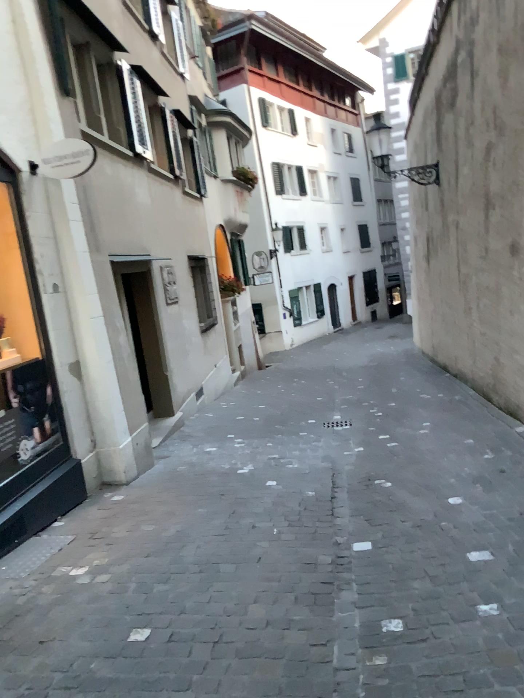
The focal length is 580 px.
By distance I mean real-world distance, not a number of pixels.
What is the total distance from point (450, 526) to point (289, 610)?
1.16 metres

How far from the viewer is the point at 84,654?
2396 millimetres

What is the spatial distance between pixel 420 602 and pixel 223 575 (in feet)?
3.36

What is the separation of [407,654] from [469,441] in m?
3.02

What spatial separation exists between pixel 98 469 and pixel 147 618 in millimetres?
2504

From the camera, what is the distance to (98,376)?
4977 millimetres

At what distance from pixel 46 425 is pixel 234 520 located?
5.36 feet

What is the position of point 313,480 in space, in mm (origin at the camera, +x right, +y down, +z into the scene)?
(418, 1092, 4559)

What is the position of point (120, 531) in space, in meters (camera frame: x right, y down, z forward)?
(-0.92, 1.24, 3.77)

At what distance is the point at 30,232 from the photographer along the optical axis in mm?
4469

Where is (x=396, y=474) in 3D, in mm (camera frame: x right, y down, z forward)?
(1025, 1011, 4395)

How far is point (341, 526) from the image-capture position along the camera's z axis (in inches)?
139

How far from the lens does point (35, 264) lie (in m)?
4.50

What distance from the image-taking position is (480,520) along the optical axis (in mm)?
3289

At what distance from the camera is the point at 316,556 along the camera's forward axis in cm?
316

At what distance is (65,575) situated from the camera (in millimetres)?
3176

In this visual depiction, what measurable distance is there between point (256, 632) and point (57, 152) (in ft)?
12.1

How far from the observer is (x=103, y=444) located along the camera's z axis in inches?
196
